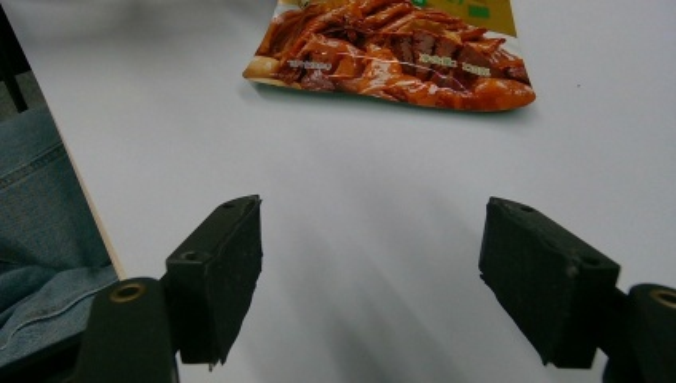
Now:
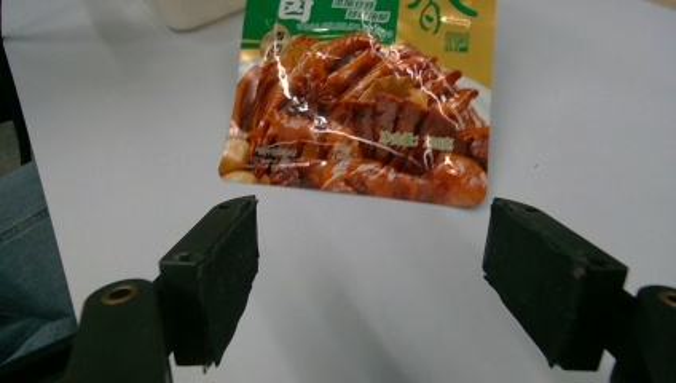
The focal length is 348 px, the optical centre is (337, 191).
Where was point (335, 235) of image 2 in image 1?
[379, 148]
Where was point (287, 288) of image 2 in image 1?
[334, 197]
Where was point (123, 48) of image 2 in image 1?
out of view
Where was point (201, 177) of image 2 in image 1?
[227, 98]
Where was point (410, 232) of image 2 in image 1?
[457, 143]
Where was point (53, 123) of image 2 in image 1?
[53, 50]
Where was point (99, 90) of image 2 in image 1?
[102, 18]
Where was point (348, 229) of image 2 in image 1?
[392, 142]
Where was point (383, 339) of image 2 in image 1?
[442, 241]
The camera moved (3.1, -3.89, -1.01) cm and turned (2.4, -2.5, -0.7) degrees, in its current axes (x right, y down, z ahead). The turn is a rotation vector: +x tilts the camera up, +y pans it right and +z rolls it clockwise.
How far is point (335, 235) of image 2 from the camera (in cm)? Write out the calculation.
Same point in image 1: (379, 148)
Lens distortion: small
Without the rotation = (379, 148) rotated by (-2.4, 2.5, 0.7) degrees = (395, 163)
Shift in y = 163 - 235 = -72 px
Pixels from centre = 163 - 191 = -28 px
Depth = (focal length × move down - pixels from centre × move ahead) / shift = (348 × (-3.89) - (-28) × (-1.01)) / (-72) = (-1353.72 - 28.28) / (-72) = -1382 / (-72) = 19.2 cm
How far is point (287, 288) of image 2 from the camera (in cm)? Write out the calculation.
Same point in image 1: (334, 197)
Lens distortion: small
Without the rotation = (334, 197) rotated by (-2.4, 2.5, 0.7) degrees = (349, 212)
Shift in y = 212 - 288 = -76 px
Pixels from centre = 212 - 191 = 21 px
Depth = (focal length × move down - pixels from centre × move ahead) / shift = (348 × (-3.89) - 21 × (-1.01)) / (-76) = (-1353.72 - (-21.21)) / (-76) = -1332.51 / (-76) = 17.5 cm
